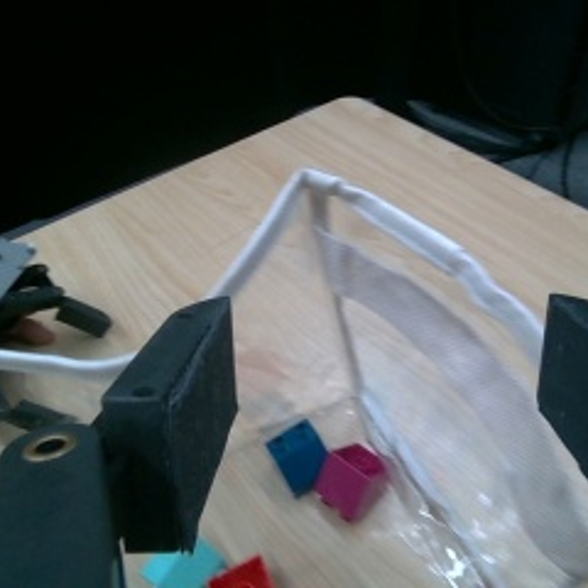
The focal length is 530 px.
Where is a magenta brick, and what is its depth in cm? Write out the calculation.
Position in the image: (351, 478)
Edges: (328, 505), (373, 453)
Apparent size = √((373 - 328)² + (505 - 453)²) = 69 px
Real size ≈ 4.1 cm
Distance from the camera = focal length × real size / apparent size = 530 × 4.1 / 69 = 31.5 cm
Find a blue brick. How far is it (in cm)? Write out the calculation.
Position in the image: (297, 449)
Edges: (287, 431), (315, 481)
Apparent size = √((315 - 287)² + (481 - 431)²) = 57 px
Real size ≈ 3.4 cm
Distance from the camera = focal length × real size / apparent size = 530 × 3.4 / 57 = 31.6 cm
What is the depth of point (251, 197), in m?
0.56
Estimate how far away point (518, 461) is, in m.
0.20
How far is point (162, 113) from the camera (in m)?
1.24
